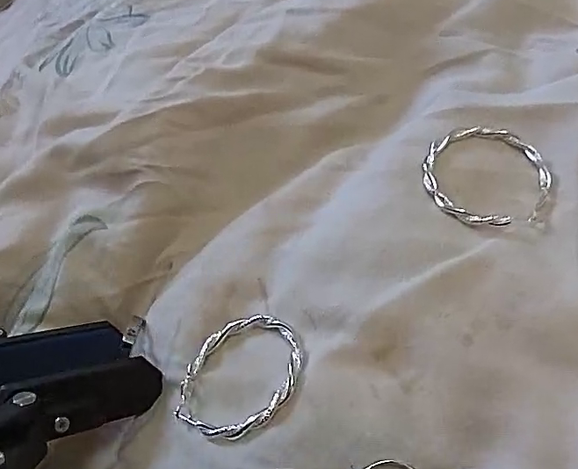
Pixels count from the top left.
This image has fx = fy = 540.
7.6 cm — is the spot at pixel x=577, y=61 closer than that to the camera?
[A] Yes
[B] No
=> [B] No
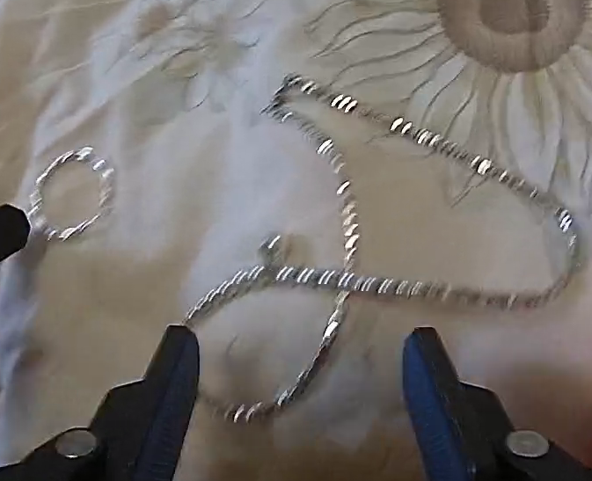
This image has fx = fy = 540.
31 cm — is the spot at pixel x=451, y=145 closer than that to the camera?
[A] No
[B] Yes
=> [B] Yes
